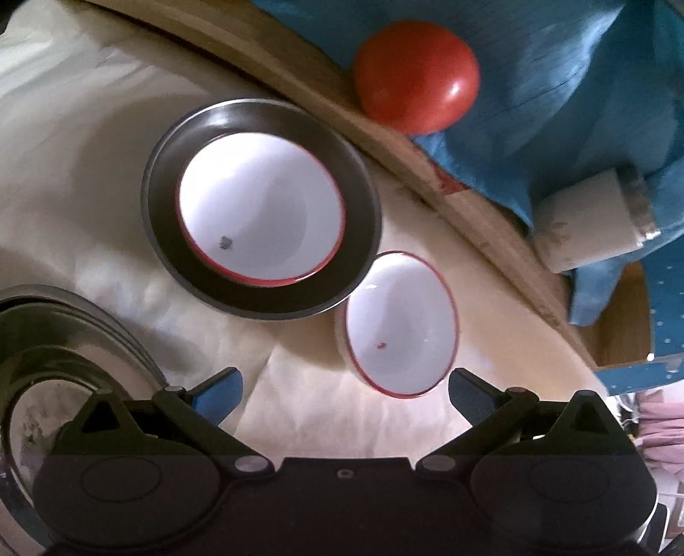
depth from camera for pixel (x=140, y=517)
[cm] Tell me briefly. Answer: Around 3.7 cm.
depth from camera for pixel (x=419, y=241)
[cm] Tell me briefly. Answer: Around 24.7 cm.
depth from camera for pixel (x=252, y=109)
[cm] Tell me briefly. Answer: Around 14.9 cm.
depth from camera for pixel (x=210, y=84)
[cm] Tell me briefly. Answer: Around 18.1 cm.
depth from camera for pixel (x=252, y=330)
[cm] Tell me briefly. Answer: Around 17.3 cm.
